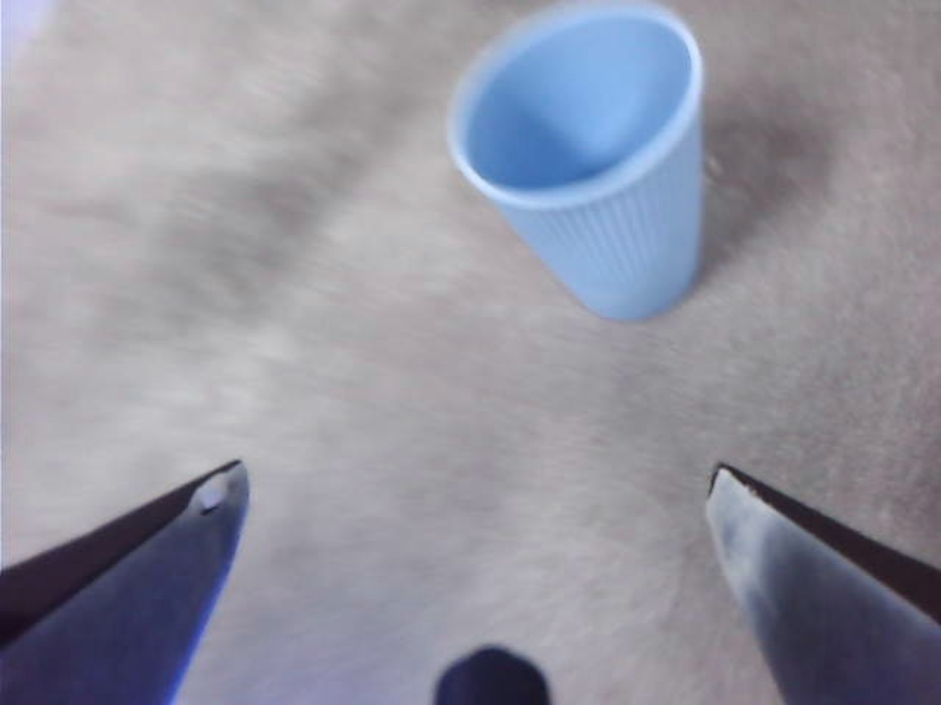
(1) lateral offset of the blue ribbed cup from the gripper fingers?
Solution: 3.7 cm right
(2) Along the line the hand is pointing, how far ahead of the fingertips does the blue ribbed cup lie?
Solution: 16.3 cm
(3) Looking at this wrist-camera photo, should the end effector go up or down to be pointed right at the blue ribbed cup?
Solution: up
